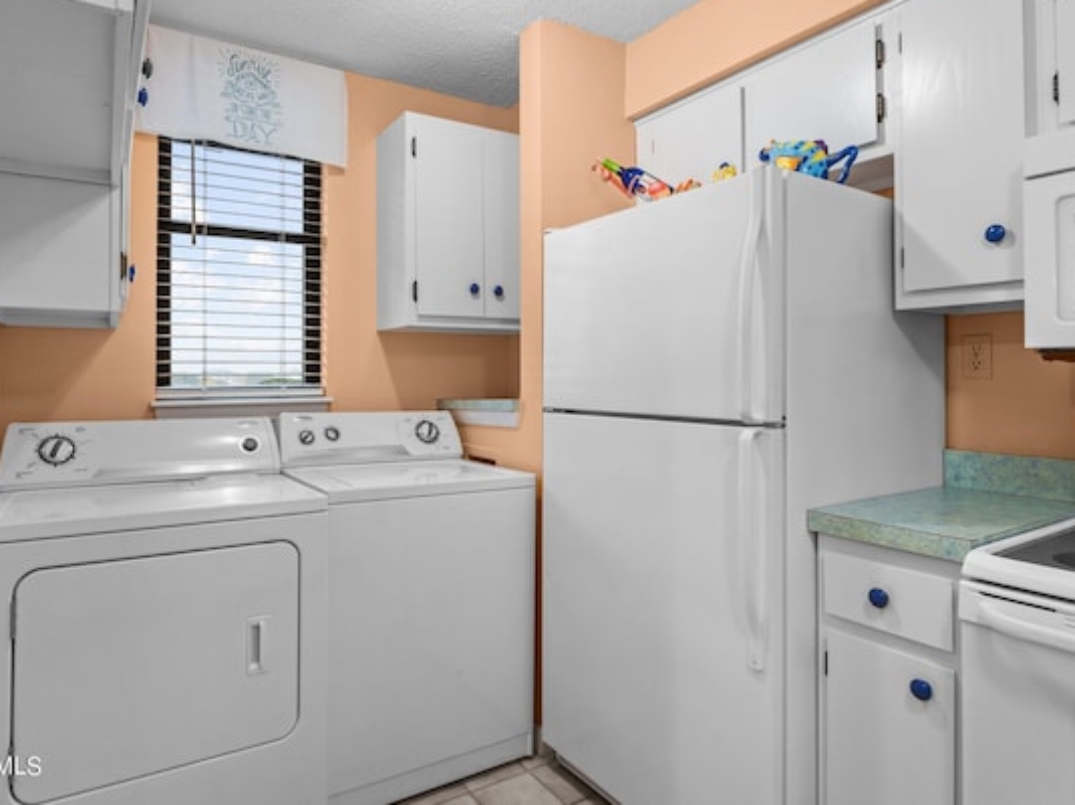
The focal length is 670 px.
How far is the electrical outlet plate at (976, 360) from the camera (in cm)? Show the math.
Edge pixels: (976, 335), (976, 379)
Real size ≈ 12.7 cm
Size in the image = 379 - 335 = 44 px
Distance from the camera = focal length · real size / size in the image = 670 · 12.7 / 44 = 193.4 cm
